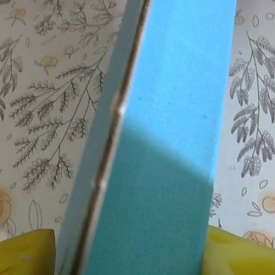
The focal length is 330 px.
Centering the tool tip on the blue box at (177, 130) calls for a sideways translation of 0.014 metres to the right.
